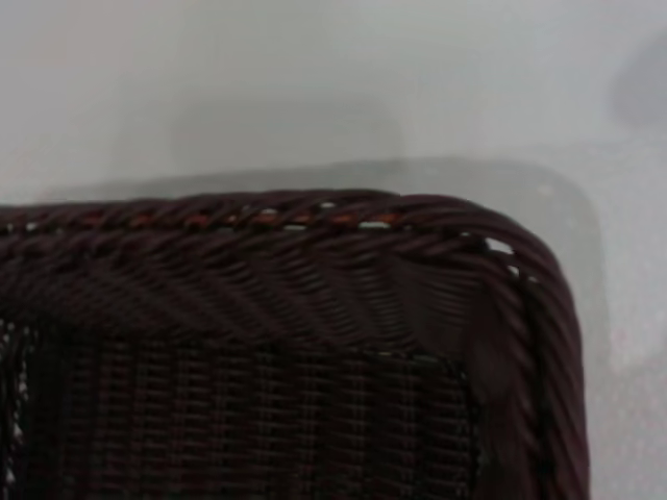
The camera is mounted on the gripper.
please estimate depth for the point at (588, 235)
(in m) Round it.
The depth is 0.29 m.
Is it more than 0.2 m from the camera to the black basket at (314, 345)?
Yes
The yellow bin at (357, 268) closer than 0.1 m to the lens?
I can't find the yellow bin in this picture.
